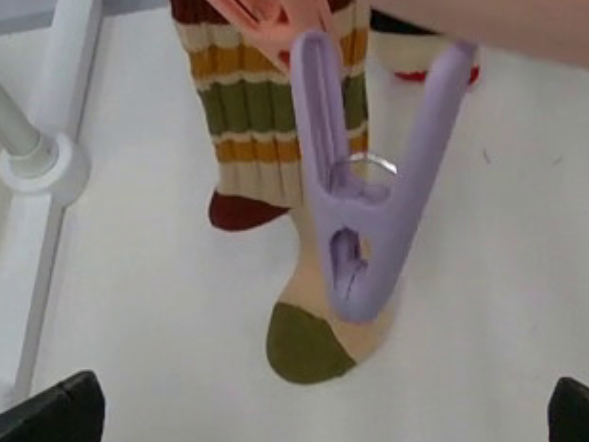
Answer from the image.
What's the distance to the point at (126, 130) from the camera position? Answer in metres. approx. 0.575 m
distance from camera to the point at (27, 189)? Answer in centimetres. approx. 53.3 cm
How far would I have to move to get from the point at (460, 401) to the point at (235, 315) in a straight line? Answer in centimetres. approx. 15.1 cm
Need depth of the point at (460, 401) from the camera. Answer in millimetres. approx. 414 mm
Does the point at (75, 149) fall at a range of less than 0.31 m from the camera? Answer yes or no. no
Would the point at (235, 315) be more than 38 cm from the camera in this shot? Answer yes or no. yes
